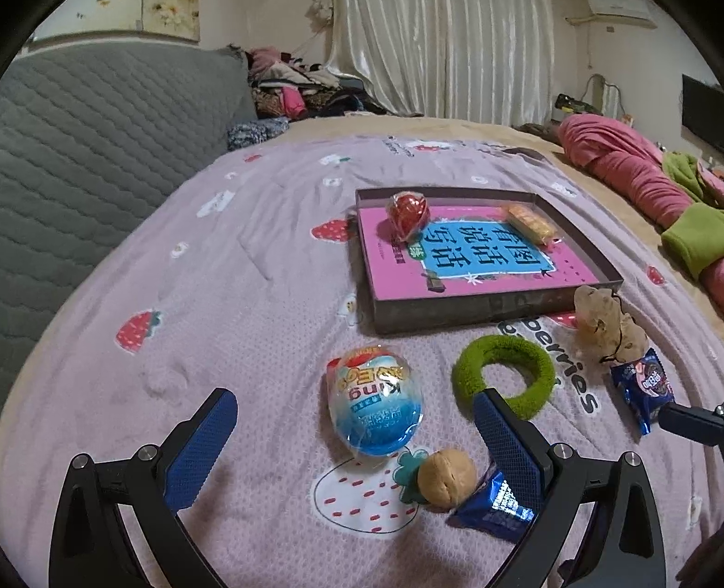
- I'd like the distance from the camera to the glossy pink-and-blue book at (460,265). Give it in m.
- 0.296 metres.
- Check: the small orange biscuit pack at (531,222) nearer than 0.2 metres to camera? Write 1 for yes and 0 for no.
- 0
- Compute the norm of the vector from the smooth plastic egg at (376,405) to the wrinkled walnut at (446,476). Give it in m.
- 0.055 metres.
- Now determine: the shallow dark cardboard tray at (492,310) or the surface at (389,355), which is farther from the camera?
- The shallow dark cardboard tray at (492,310).
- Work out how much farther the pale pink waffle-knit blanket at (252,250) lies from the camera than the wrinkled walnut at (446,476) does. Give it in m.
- 0.199 metres.
